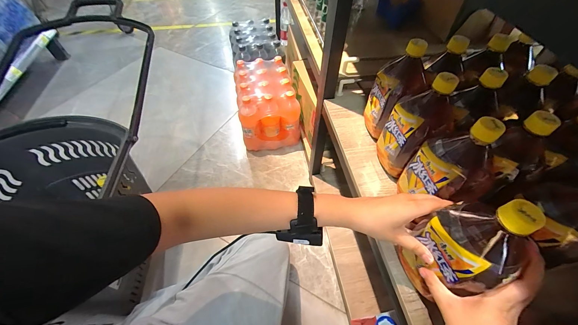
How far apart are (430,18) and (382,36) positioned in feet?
0.468

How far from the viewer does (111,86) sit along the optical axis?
1415 mm

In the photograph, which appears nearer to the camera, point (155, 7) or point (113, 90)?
point (113, 90)

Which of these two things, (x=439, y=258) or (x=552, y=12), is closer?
(x=439, y=258)

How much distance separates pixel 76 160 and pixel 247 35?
0.922m

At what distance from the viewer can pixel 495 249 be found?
0.828ft

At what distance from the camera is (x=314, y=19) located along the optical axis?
78.3 cm

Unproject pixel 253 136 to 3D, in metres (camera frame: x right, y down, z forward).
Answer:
(-0.145, -0.108, 1.016)

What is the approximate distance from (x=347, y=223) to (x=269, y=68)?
882mm

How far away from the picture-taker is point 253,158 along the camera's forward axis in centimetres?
106.8

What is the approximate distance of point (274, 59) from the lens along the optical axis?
3.589 feet

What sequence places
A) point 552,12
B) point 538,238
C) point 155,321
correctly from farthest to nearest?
point 552,12, point 155,321, point 538,238

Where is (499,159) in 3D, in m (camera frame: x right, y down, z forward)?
(0.294, -0.004, 0.345)

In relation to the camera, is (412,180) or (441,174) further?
(412,180)

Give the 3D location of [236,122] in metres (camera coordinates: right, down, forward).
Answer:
(-0.253, -0.193, 1.204)

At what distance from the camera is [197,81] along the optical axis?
1.489 m

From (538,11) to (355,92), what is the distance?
540mm

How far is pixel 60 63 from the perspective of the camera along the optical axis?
1.604 m

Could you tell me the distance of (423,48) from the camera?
42.5cm

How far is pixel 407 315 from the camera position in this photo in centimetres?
35.6

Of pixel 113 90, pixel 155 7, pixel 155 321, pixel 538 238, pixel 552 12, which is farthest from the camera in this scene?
pixel 155 7

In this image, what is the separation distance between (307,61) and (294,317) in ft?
3.034

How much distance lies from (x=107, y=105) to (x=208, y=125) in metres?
0.671
